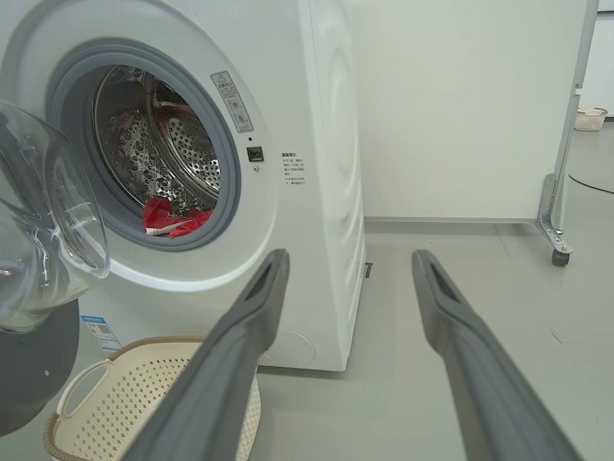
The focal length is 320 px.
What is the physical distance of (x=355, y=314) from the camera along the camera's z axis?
2.490 ft

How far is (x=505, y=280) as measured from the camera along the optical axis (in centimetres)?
84.6

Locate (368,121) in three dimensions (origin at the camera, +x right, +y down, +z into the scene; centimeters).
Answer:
(18.8, -32.9, 97.0)

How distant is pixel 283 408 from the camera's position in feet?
1.952

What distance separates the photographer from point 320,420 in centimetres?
56.2

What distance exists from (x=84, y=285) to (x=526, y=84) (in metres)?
1.057

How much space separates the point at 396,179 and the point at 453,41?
1.310 feet

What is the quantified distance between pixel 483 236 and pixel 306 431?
88.9 centimetres

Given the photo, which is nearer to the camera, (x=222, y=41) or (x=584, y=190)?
(x=222, y=41)

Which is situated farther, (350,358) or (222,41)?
(350,358)

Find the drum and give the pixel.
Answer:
(178, 148)

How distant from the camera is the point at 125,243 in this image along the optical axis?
0.624 metres

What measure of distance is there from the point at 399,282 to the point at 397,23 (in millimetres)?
697

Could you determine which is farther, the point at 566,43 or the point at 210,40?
the point at 566,43

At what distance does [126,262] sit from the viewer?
64.3cm

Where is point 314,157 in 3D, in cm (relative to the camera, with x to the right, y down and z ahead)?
(1.0, -9.9, 43.8)

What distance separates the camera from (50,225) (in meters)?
0.388

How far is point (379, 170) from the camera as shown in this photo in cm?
103.4
